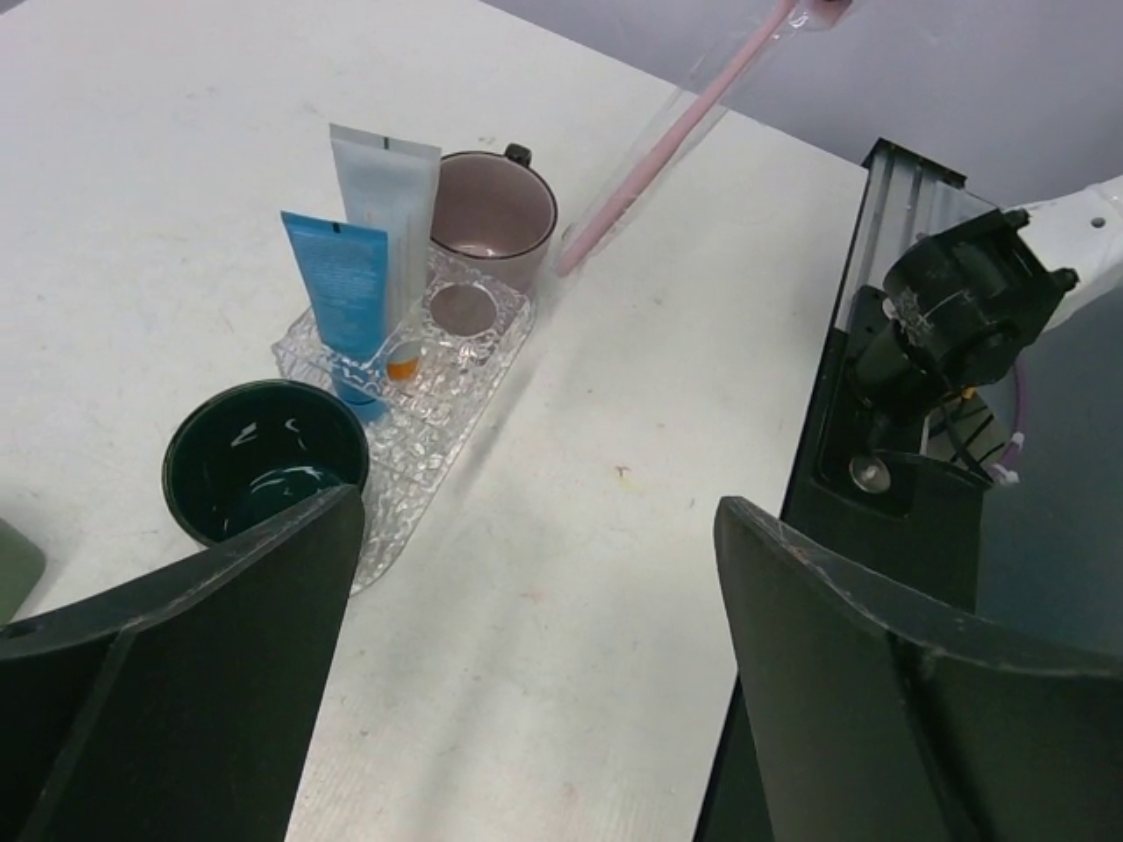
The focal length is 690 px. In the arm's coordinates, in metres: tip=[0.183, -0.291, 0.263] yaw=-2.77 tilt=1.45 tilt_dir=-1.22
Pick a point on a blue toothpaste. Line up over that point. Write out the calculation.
Blue toothpaste: pixel (341, 258)
Spot straight below the gripper: (459, 711)
Error right in the picture ≈ -0.077 m
Error up in the picture ≈ 0.160 m
Picture right, in the arm's axes = (cos(yaw), sin(yaw)) = (cos(-2.77), sin(-2.77)) = (-0.932, -0.363)
Picture up, in the arm's axes = (-sin(yaw), cos(yaw)) = (0.363, -0.932)
Move = error right × picture right + error up × picture up = -0.077 × (-0.932, -0.363) + 0.160 × (0.363, -0.932) = (0.130, -0.121) m
New position = tip + move = (0.183, -0.291) + (0.130, -0.121) = (0.313, -0.412) m
Distance to move = √(0.130² + (-0.121)²) = 0.178 m
Lined up to begin with (within 0.02 m)? 0.178 ≥ 0.02, so no
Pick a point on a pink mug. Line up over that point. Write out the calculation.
Pink mug: pixel (497, 209)
Spot straight below the gripper: (459, 711)
Error right in the picture ≈ -0.007 m (measured parallel to the ground, though from here the point appears right of the landing spot)
Error up in the picture ≈ 0.303 m
Picture right, in the arm's axes = (cos(yaw), sin(yaw)) = (cos(-2.77), sin(-2.77)) = (-0.932, -0.363)
Picture up, in the arm's axes = (-sin(yaw), cos(yaw)) = (0.363, -0.932)
Move = error right × picture right + error up × picture up = -0.007 × (-0.932, -0.363) + 0.303 × (0.363, -0.932) = (0.117, -0.280) m
New position = tip + move = (0.183, -0.291) + (0.117, -0.280) = (0.300, -0.571) m
Distance to move = √(0.117² + (-0.280)²) = 0.303 m
Lined up to begin with (within 0.02 m)? 0.303 ≥ 0.02, so no
